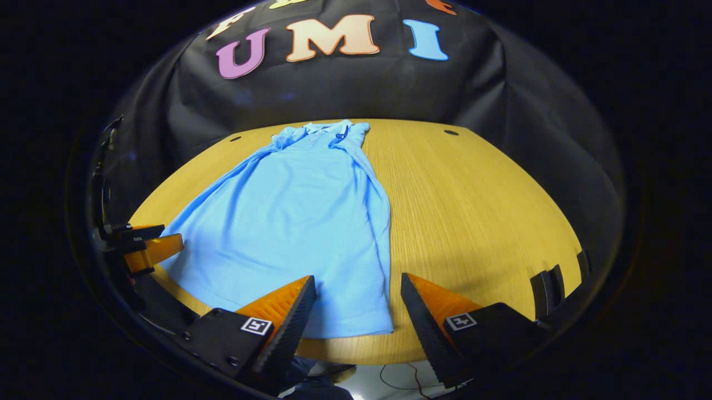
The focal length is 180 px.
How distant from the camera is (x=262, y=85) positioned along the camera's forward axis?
1.585ft

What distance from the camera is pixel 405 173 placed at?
0.999ft

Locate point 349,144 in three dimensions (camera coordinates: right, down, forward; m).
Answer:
(-0.015, -0.152, 0.376)

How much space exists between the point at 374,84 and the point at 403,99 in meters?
0.14

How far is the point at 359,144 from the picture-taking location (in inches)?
15.58

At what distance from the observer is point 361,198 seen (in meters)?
0.25

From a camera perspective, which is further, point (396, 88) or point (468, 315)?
point (396, 88)

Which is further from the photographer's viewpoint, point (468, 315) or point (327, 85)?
point (327, 85)

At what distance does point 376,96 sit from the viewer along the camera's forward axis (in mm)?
575

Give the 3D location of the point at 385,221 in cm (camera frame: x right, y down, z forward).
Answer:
(3.5, 2.3, 21.2)

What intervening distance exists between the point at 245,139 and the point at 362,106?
1.604 ft

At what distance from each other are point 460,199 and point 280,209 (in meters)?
0.27

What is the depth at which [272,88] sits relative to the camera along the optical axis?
511 mm

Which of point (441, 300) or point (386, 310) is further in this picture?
point (386, 310)

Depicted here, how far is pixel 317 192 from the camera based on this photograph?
0.876ft

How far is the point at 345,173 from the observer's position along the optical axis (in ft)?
1.00

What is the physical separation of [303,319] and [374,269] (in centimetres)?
9.1

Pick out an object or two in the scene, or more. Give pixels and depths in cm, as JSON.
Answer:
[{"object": "light blue polo shirt", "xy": [300, 216], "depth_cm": 22.8}, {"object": "wooden worktop", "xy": [473, 211], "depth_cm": 22.5}]
